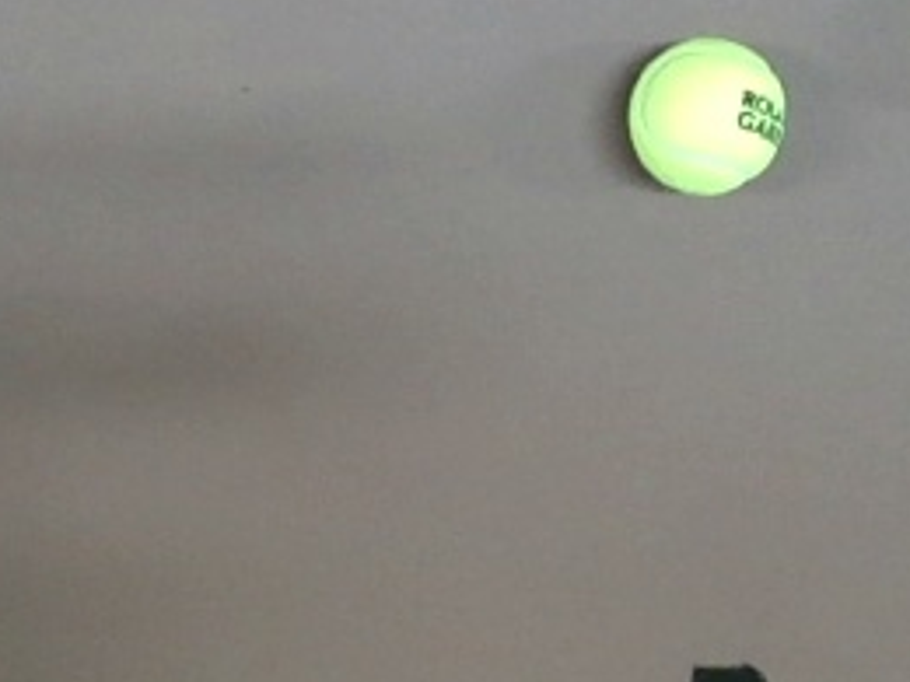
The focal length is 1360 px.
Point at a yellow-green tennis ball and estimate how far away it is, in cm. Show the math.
Location: (705, 99)
Endpoints: (631, 117), (785, 117)
Size in pixels = 785 − 631 = 154 px
Actual size ≈ 6.5 cm
Depth = focal length × actual size ÷ size in pixels = 1360 × 6.5 ÷ 154 = 57.4 cm
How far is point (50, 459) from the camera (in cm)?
67.7
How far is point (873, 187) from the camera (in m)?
0.639
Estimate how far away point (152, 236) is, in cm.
65.2
